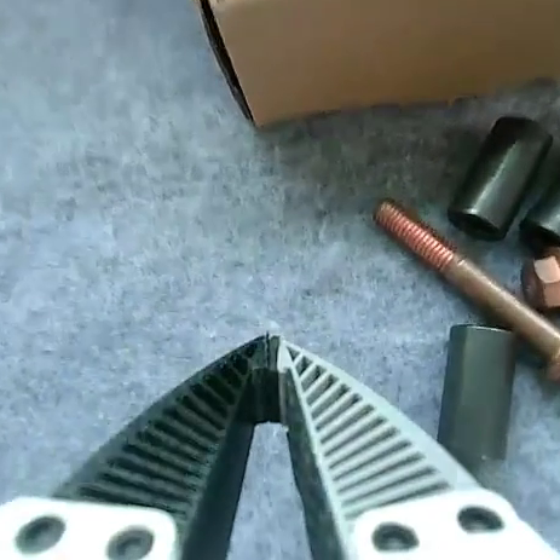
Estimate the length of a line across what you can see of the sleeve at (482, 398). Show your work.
Physical size ≈ 1.8 cm
Opposite edges: (443, 394), (510, 402)
Size in the image = sqrt((510 - 443)^2 + (402 - 394)^2) = 67 px
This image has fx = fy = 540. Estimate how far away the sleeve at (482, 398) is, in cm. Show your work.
Distance = focal length * physical size / size in the image = 540 * 1.8 / 67 = 14.5 cm
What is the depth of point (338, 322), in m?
0.176
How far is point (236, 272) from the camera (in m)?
0.185
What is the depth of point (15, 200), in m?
0.205
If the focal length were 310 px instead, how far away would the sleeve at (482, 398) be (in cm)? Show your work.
Distance = focal length * physical size / size in the image = 310 * 1.8 / 67 = 8.3 cm
